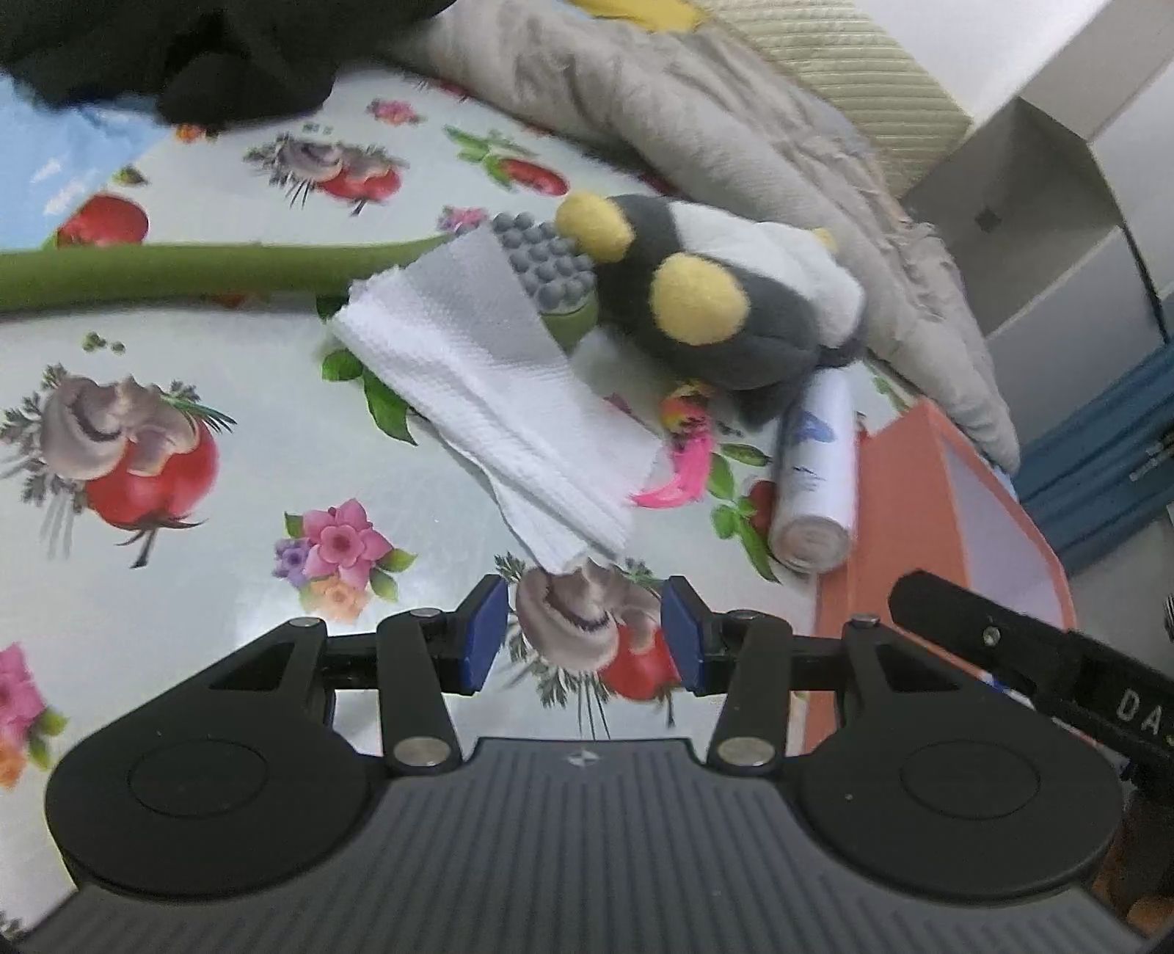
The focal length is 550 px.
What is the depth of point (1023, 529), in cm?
41.9
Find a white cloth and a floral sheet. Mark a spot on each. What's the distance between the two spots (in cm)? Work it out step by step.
White cloth: at (450, 329), depth ≈ 28.6 cm
Floral sheet: at (210, 475), depth ≈ 20.1 cm
Difference across the image ≈ 12.0 cm
Depth difference = 28.6 − 20.1 = 8.5 cm
Total distance = √(difference across the image² + depth difference²) = √(12.0² + 8.5²) = 14.7 cm
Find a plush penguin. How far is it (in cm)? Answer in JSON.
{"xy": [743, 306], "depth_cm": 29.5}
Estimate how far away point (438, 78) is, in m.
0.492
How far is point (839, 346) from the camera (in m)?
0.440
